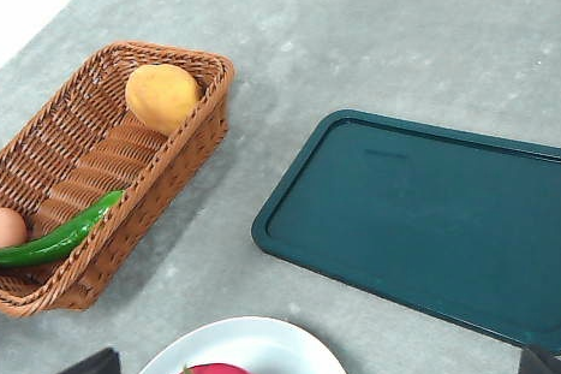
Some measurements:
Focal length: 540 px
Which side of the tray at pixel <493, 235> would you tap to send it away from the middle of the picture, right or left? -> left
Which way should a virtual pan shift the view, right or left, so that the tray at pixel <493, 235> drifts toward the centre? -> right
